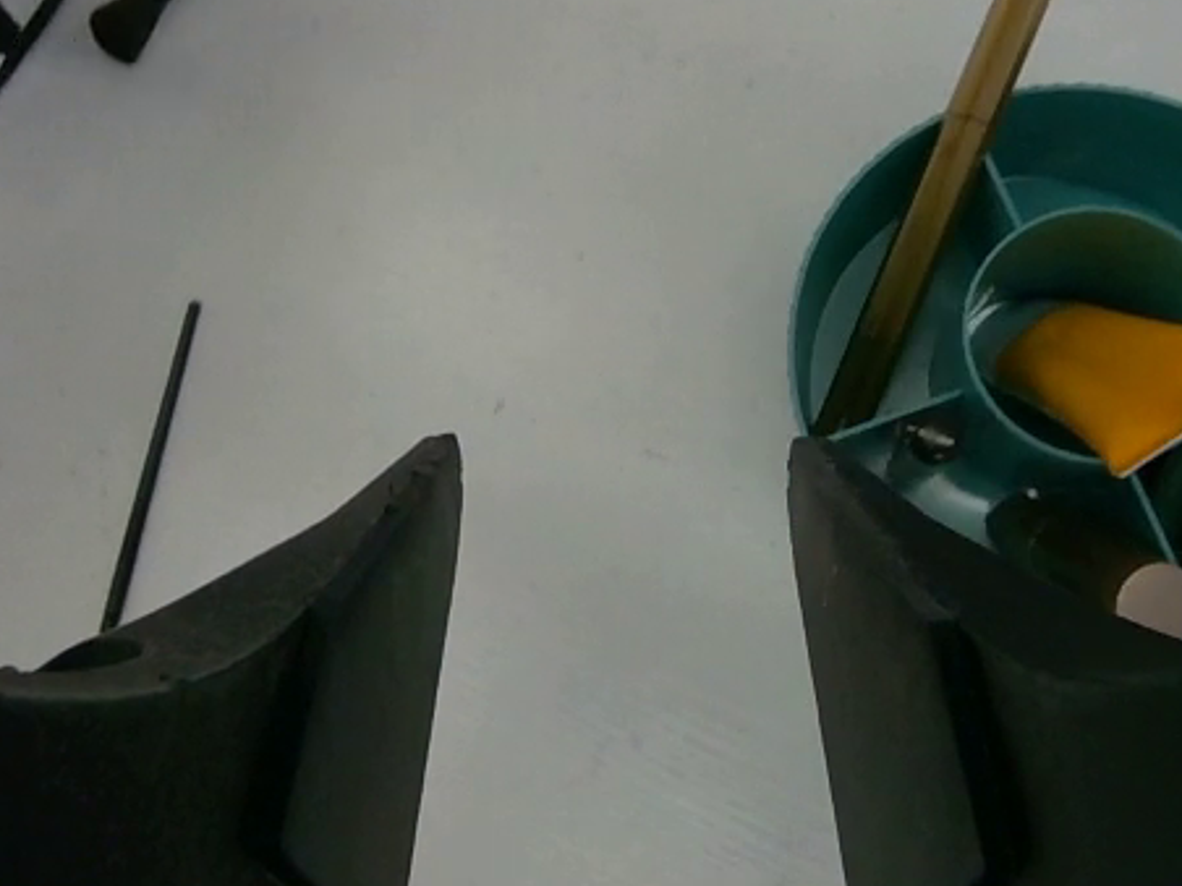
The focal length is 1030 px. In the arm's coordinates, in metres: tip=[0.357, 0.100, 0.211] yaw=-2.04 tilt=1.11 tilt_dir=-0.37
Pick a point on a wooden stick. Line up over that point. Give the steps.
Wooden stick: at (1005, 37)
Going straight down, the gripper lands at: (754, 528)
Gap right in the image ≈ 0.080 m
Gap up in the image ≈ 0.117 m
Image right, in the arm's axes = (cos(yaw), sin(yaw)) = (cos(-2.04), sin(-2.04)) = (-0.452, -0.892)
Image up, in the arm's axes = (-sin(yaw), cos(yaw)) = (0.892, -0.452)
Move = gap right * image right + gap up * image up = 0.080 * (-0.452, -0.892) + 0.117 * (0.892, -0.452) = (0.068, -0.124) m
New position = tip + move = (0.357, 0.100) + (0.068, -0.124) = (0.425, -0.024) m
Length of the move = sqrt(0.068^2 + (-0.124)^2) = 0.141 m
Already lined up (within 0.02 m)? 0.141 >= 0.02, so no
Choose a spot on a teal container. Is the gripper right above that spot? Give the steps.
Teal container: at (1094, 168)
Going straight down, the gripper lands at: (754, 528)
Gap right in the image ≈ 0.115 m
Gap up in the image ≈ 0.105 m
Image right, in the arm's axes = (cos(yaw), sin(yaw)) = (cos(-2.04), sin(-2.04)) = (-0.452, -0.892)
Image up, in the arm's axes = (-sin(yaw), cos(yaw)) = (0.892, -0.452)
Move = gap right * image right + gap up * image up = 0.115 * (-0.452, -0.892) + 0.105 * (0.892, -0.452) = (0.042, -0.150) m
New position = tip + move = (0.357, 0.100) + (0.042, -0.150) = (0.399, -0.050) m
Length of the move = sqrt(0.042^2 + (-0.150)^2) = 0.156 m
Lined up (within 0.02 m)? 0.156 >= 0.02, so no
